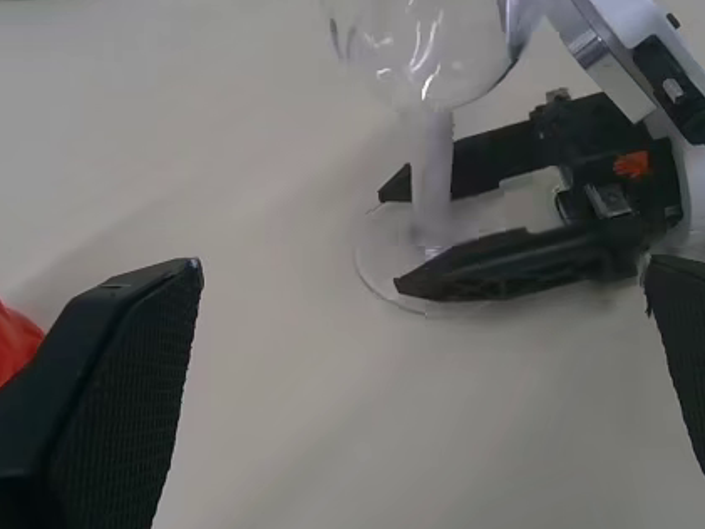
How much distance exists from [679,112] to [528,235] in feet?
0.214

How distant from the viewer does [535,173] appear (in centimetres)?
29.7

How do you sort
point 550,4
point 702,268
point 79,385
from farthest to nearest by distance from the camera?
point 550,4 → point 702,268 → point 79,385

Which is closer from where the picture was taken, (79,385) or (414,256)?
(79,385)

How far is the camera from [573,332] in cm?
25.8

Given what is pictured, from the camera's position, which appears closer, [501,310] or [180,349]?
[180,349]

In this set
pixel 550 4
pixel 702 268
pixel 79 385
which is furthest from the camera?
pixel 550 4

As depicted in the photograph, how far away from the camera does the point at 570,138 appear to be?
0.246 metres

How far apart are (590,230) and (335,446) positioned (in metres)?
0.119

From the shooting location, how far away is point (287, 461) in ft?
0.766

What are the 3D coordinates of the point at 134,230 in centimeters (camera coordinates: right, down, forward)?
(-10.0, -1.6, 30.7)

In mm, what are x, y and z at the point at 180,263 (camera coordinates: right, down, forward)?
(-25, 0, 97)

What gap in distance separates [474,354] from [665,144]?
10.3 centimetres

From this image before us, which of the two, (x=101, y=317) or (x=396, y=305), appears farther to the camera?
(x=396, y=305)

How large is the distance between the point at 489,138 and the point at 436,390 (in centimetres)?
10.8

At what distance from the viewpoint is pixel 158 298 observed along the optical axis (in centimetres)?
8.4

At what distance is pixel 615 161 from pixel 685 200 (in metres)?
0.027

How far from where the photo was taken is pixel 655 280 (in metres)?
0.100

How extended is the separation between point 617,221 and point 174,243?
0.612 feet

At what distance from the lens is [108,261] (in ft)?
0.968

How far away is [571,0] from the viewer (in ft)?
0.675

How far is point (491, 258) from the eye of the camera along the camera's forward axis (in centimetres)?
23.8

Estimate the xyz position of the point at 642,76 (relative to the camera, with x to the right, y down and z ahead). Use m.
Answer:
(0.092, -0.060, 0.202)
